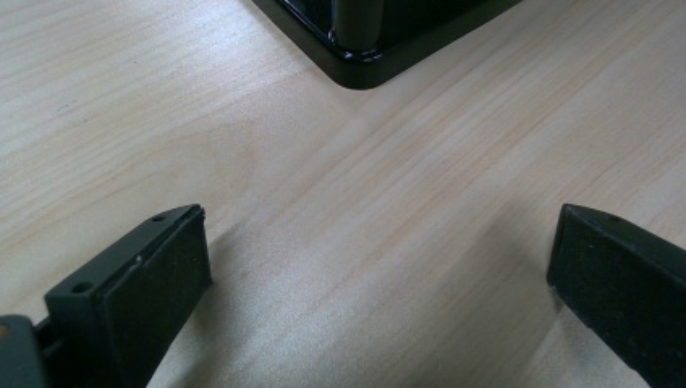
Q1. What distance separates the spot at pixel (656, 164) from the camera?
A1. 11.4 centimetres

Q2. How far from the camera would you say the spot at pixel (170, 253) is?
A2. 7.0 centimetres

Q3. Work out how far the spot at pixel (359, 217) is from the spot at pixel (471, 183).
A3. 3.7 centimetres

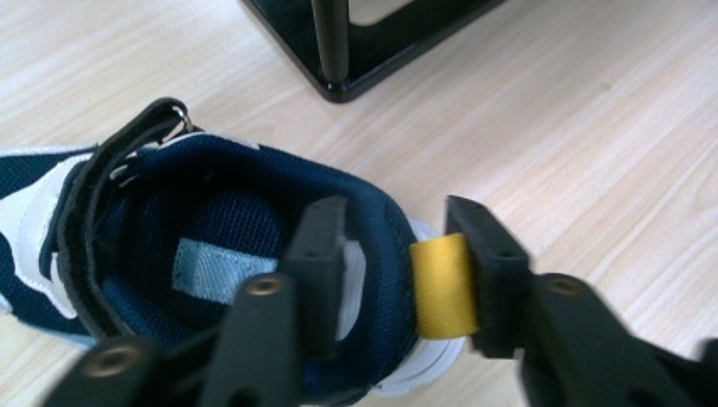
Q4. What distance separates the spot at pixel (285, 134) from the camera?
A4. 20.5 centimetres

Q5. How far from the camera would you say the spot at pixel (627, 31) is?
A5. 22.8 centimetres

Q6. Work out how far the spot at pixel (627, 31) is from the spot at pixel (612, 73).
A6. 3.5 centimetres

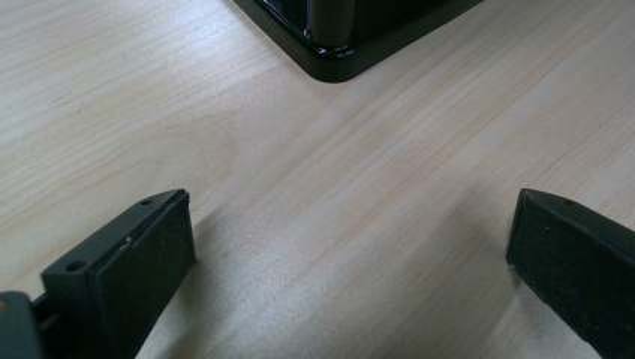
Q7. What distance separates the spot at pixel (500, 286) from the camera?
A7. 9.3 centimetres

Q8. How far from the camera would you say the spot at pixel (187, 216) is?
A8. 8.3 centimetres

Q9. Work out how far the spot at pixel (500, 286) is from the spot at pixel (267, 65).
A9. 11.2 centimetres

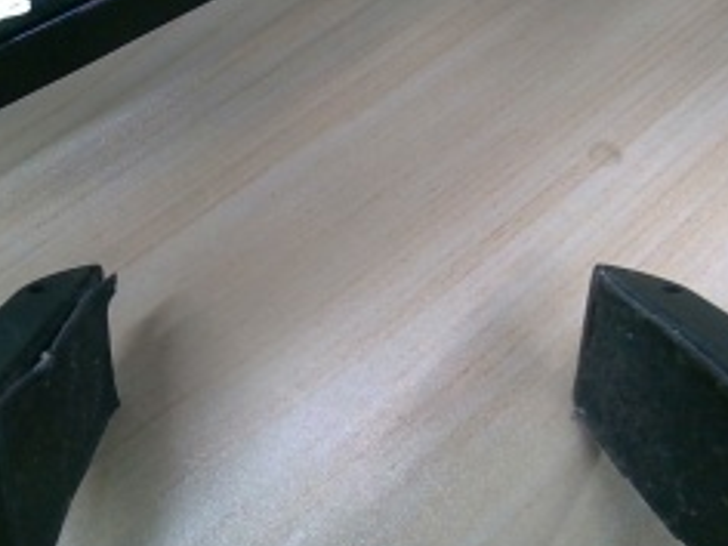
Q10. What distance separates the spot at pixel (87, 10) from the camera?
A10. 12.6 centimetres

Q11. How far from the camera would you say the spot at pixel (232, 544) is?
A11. 9.4 centimetres

Q12. Work out how far the spot at pixel (430, 152) is from the spot at pixel (380, 359).
A12. 4.4 centimetres

